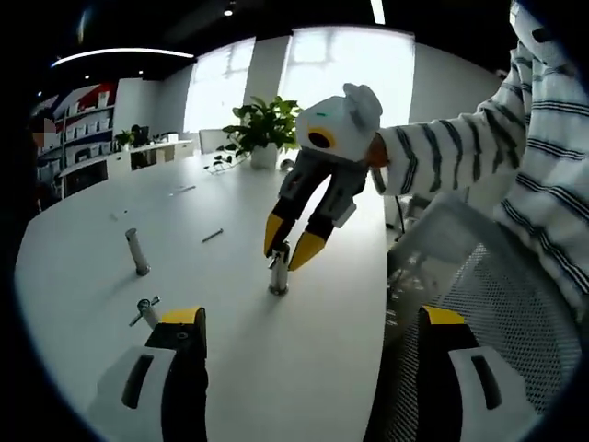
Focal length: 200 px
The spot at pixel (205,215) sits 15.1 inches from the camera.
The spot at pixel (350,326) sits 7.9 inches from the camera.
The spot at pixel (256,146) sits 33.1 inches from the camera.
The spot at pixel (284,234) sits 8.6 inches from the camera.
